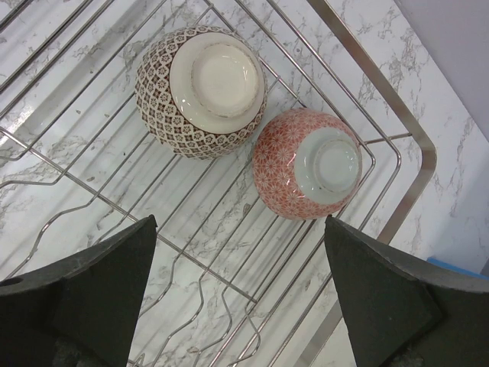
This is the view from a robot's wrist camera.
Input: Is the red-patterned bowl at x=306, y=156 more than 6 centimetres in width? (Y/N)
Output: Y
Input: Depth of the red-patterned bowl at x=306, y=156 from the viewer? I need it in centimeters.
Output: 26.0 centimetres
